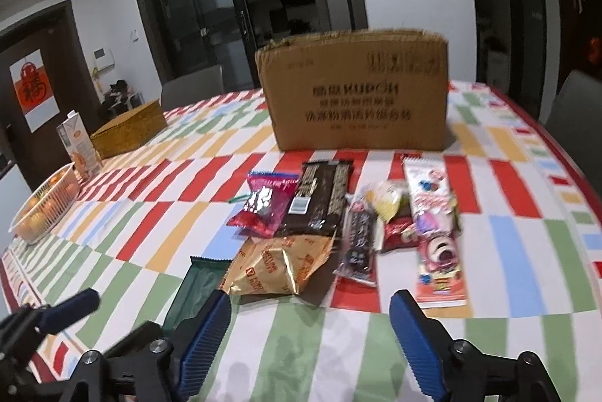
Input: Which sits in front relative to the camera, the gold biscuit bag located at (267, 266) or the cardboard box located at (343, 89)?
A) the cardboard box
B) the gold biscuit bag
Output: B) the gold biscuit bag
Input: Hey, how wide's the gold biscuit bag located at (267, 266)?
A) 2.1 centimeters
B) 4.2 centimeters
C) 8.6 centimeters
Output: B) 4.2 centimeters
